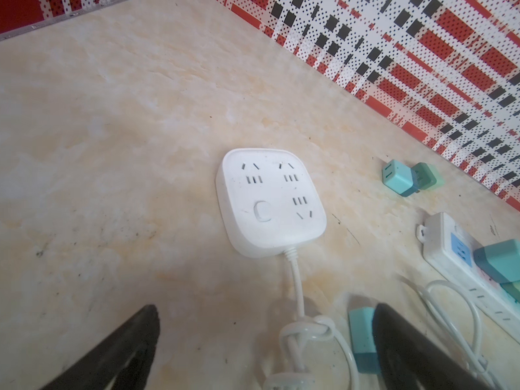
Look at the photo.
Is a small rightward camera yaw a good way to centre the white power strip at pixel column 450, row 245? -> yes
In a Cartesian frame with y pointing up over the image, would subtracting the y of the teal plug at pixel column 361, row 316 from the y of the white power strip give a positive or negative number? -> positive
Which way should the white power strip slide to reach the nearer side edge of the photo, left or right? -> right
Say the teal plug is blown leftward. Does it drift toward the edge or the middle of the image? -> the middle
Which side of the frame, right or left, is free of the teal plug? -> left
